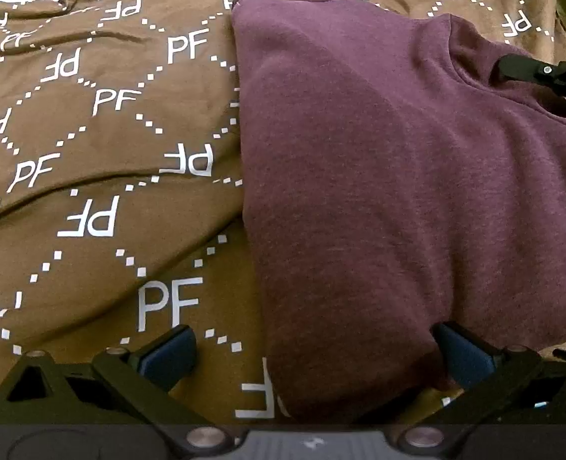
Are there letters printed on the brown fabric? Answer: Yes, the brown fabric has letters printed on it.
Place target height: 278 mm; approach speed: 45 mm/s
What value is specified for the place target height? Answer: 278 mm
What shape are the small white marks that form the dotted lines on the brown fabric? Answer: The small white marks are square.
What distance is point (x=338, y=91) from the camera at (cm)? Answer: 17.2 cm.
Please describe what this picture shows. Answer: A maroon piece of fabric, apparently a garment, lies on brown cloth with a white printed pattern, with parts of a gripper visible at the lower edge.
